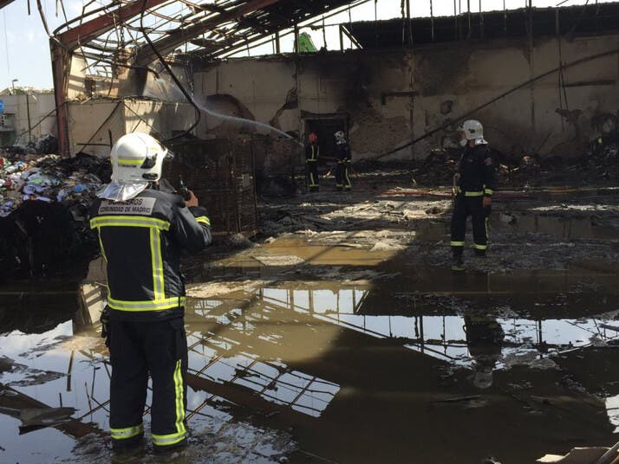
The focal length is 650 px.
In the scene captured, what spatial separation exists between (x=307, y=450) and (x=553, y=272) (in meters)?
4.91

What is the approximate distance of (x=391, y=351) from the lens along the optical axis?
531cm

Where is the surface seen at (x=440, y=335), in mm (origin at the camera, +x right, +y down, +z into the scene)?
(1128, 886, 5613)

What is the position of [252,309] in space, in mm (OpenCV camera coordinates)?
(-574, 787, 6779)

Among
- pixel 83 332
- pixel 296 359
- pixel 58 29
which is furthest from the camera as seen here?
pixel 58 29

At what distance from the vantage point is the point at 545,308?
20.3ft

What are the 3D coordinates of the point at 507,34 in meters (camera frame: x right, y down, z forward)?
(6.99, -6.99, 22.38)

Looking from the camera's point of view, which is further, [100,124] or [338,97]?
[338,97]

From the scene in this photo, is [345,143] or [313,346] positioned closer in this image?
[313,346]

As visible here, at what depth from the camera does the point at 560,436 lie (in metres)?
3.71

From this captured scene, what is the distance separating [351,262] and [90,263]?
3880mm

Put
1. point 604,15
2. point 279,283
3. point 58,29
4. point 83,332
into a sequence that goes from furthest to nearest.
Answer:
1. point 604,15
2. point 58,29
3. point 279,283
4. point 83,332

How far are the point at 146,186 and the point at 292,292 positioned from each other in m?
3.84

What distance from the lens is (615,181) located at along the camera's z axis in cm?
1742

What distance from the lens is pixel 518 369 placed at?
4.74 m

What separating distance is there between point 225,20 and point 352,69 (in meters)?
5.25

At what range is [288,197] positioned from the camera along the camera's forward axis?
1654 centimetres

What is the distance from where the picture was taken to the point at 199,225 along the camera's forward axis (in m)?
3.87

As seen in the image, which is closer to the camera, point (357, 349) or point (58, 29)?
point (357, 349)

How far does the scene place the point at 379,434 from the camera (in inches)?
154

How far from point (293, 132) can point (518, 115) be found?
8.10 m

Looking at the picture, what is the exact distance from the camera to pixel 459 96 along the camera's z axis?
889 inches

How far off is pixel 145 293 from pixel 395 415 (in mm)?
1715
